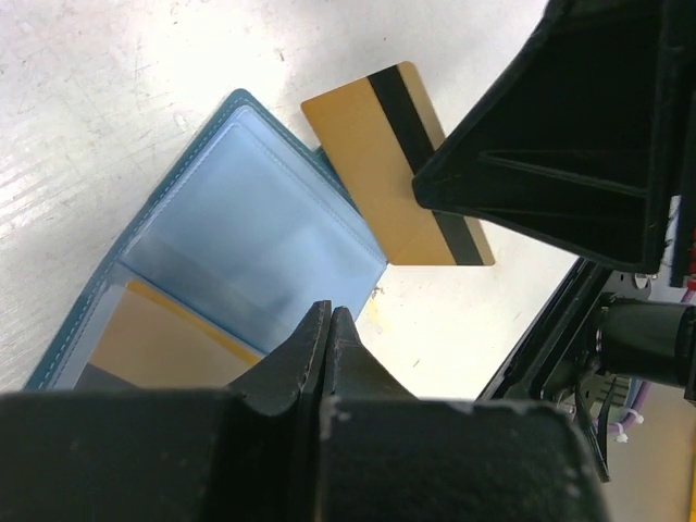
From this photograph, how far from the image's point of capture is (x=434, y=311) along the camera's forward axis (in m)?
0.24

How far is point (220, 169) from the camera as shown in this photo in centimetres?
16.1

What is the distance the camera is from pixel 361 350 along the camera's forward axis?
0.333 ft

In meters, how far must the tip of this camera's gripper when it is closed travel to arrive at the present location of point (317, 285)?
0.04

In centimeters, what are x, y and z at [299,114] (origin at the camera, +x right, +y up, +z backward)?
(-2.0, 6.6, -18.6)

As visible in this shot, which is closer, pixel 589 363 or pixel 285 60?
pixel 285 60

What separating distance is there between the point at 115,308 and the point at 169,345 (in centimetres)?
2.2

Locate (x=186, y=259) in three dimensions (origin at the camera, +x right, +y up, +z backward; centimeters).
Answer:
(-5.8, 0.2, -15.5)

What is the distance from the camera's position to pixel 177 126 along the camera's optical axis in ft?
0.51

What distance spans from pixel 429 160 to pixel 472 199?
19 millimetres

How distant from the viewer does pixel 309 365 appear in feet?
0.30

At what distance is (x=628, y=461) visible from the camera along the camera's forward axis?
0.40m

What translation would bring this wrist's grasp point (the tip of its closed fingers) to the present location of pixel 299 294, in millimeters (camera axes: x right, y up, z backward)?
(-14, 5, -31)

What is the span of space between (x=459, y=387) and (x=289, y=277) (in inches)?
5.45

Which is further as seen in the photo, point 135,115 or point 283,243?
point 283,243

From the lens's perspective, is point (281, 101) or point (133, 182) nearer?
point (133, 182)

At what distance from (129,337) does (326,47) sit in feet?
0.48

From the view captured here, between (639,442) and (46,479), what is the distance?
51.3 centimetres

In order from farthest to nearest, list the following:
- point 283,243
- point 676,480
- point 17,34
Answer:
1. point 676,480
2. point 283,243
3. point 17,34

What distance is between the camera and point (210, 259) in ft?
0.52

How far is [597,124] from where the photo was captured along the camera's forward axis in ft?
0.32

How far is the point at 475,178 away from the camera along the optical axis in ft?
0.44

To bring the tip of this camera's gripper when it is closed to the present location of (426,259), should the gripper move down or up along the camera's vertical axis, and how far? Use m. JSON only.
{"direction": "up", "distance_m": 0.020}

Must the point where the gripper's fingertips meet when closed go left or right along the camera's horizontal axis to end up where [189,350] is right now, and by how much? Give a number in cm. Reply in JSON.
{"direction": "left", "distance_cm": 5.1}

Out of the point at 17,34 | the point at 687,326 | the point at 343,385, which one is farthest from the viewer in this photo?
the point at 687,326

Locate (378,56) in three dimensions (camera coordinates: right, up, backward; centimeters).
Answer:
(1.6, 10.4, -21.1)

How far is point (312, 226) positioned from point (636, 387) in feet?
1.27
